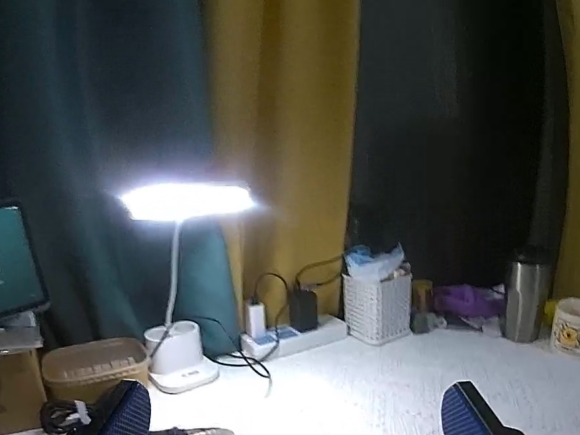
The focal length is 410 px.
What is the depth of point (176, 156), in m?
0.501
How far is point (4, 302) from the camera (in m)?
0.429
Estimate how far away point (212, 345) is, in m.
0.664
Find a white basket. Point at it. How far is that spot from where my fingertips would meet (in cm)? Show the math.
Where the fingertips would meet: pixel (296, 380), depth ≈ 13.1 cm
White basket: pixel (375, 308), depth ≈ 67.9 cm
Ahead = object depth - fingertip depth = 67.9 - 13.1 = 54.8 cm
Right of the fingertips ≈ 13.3 cm
Down from the fingertips ≈ 2.2 cm
Total distance = sqrt(ahead^2 + right^2 + down^2) = sqrt(54.8^2 + 13.3^2 + 2.2^2) = 56.4 cm
